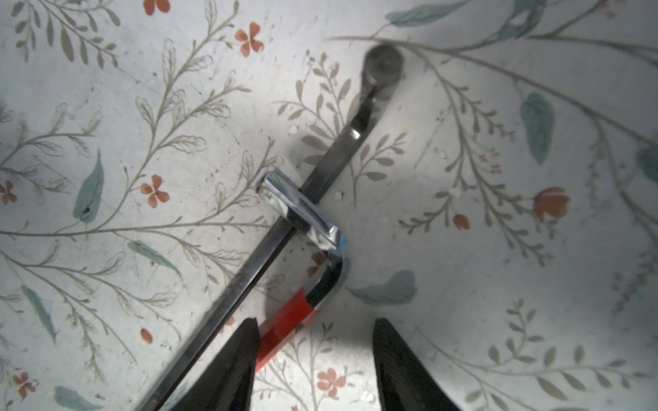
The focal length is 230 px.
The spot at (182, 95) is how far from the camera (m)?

The depth is 0.101 m.

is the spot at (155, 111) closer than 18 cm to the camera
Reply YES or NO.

YES

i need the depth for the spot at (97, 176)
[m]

I'd estimate 0.111 m.

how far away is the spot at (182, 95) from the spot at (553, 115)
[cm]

Around 14.4 cm, point to point.

